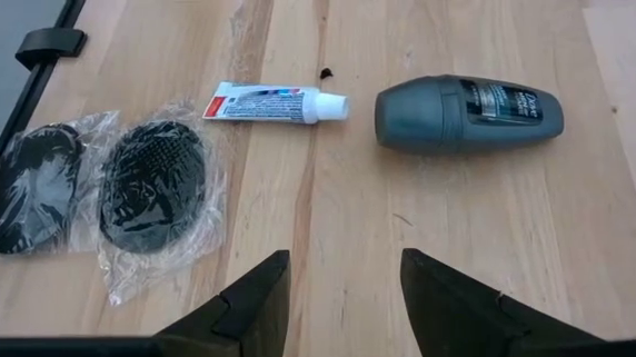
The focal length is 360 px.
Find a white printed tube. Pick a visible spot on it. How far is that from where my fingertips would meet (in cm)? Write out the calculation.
Where the fingertips would meet: pixel (347, 264), depth ~ 10.9 cm
White printed tube: pixel (242, 101), depth ~ 25.3 cm
Forward = object depth - fingertip depth = 25.3 - 10.9 = 14.4 cm
Right of the fingertips ~ -5.9 cm
Down from the fingertips ~ -8.9 cm
Total distance = sqrt(forward**2 + right**2 + down**2) = sqrt(14.4**2 + (-5.9)**2 + (-8.9)**2) = 17.9 cm
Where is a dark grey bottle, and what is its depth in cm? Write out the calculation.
Position in the image: (447, 115)
Opposite edges: (375, 115), (563, 115)
Size in the image = 563 - 375 = 188 px
Real size ~ 11.0 cm
Depth = focal length * real size / size in the image = 360 * 11.0 / 188 = 21.1 cm
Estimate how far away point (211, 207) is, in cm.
23.0
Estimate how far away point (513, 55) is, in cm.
25.4
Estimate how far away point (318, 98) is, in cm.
23.4
